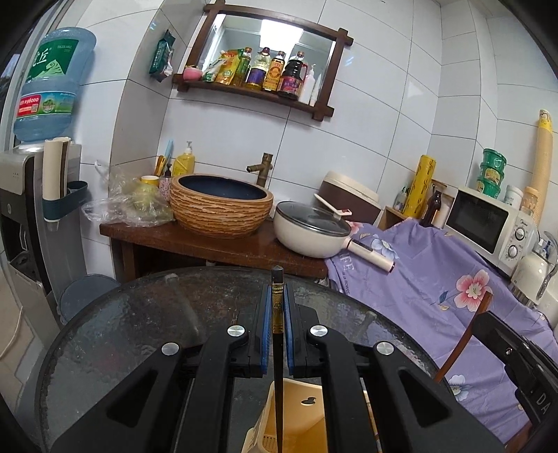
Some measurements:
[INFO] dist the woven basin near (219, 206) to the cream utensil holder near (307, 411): 55.0cm
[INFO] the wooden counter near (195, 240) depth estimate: 62.8cm
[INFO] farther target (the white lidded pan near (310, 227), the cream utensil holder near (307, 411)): the white lidded pan
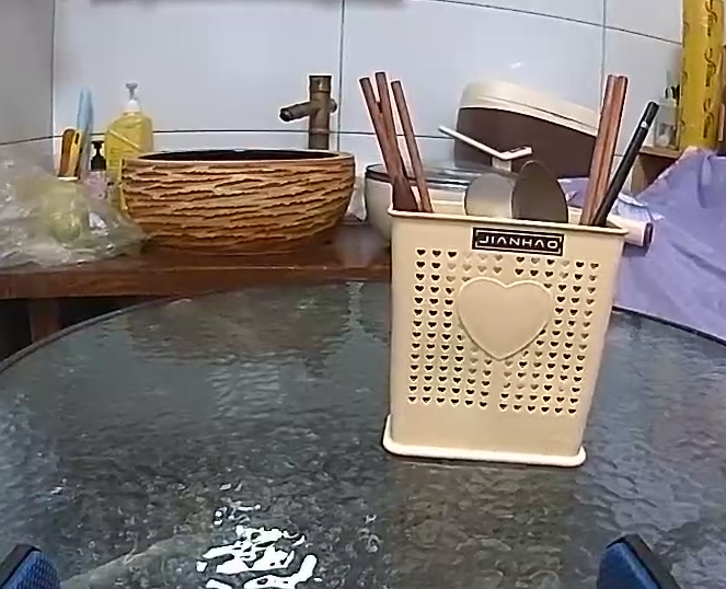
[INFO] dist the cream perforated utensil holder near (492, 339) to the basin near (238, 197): 61.9cm
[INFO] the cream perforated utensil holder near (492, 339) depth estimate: 39.7cm
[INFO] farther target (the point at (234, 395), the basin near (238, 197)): the basin near (238, 197)
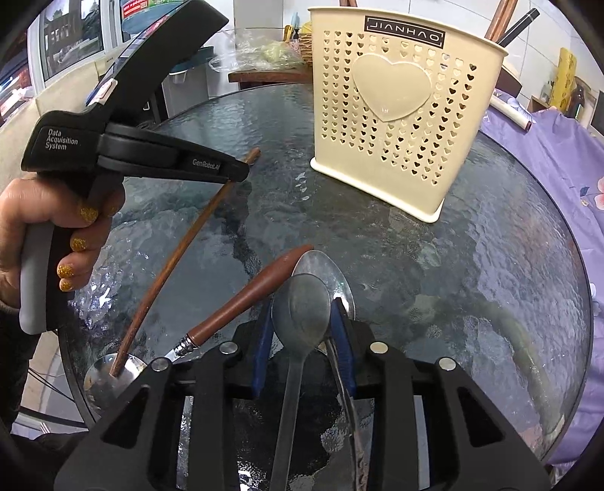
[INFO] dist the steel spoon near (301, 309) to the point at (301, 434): 6.9cm
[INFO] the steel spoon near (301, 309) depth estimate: 11.7cm
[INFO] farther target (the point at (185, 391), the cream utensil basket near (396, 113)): the cream utensil basket near (396, 113)
